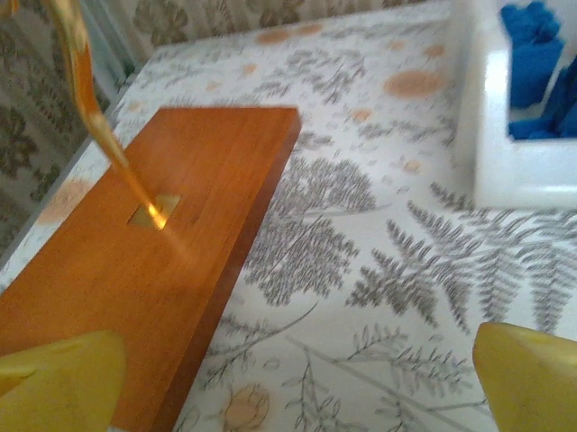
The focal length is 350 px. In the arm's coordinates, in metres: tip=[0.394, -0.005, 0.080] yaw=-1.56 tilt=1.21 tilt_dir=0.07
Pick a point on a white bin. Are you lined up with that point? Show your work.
White bin: at (532, 175)
Spot straight below the gripper: (325, 409)
Error right in the image ≈ 0.100 m
Error up in the image ≈ 0.076 m
Image right, in the arm's axes = (cos(yaw), sin(yaw)) = (cos(-1.56), sin(-1.56)) = (0.011, -1.000)
Image up, in the arm's axes = (-sin(yaw), cos(yaw)) = (1.000, 0.011)
Move = error right · image right + error up · image up = 0.100 · (0.011, -1.000) + 0.076 · (1.000, 0.011) = (0.077, -0.099) m
Target = tip + move = (0.394, -0.005) + (0.077, -0.099) = (0.471, -0.104) m
Distance to move = √(0.077² + (-0.099)²) = 0.125 m
Lined up (within 0.02 m)? 0.125 ≥ 0.02, so no
